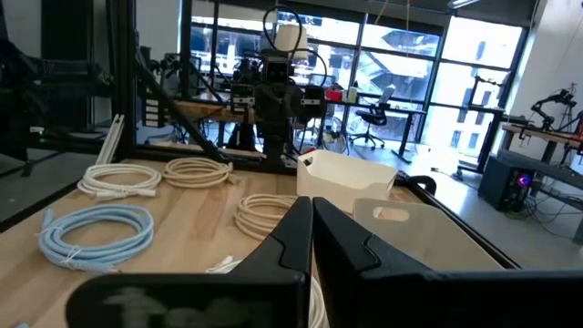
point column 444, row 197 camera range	10.7 feet
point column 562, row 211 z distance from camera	9.9 feet
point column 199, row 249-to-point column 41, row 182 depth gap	6.6 feet
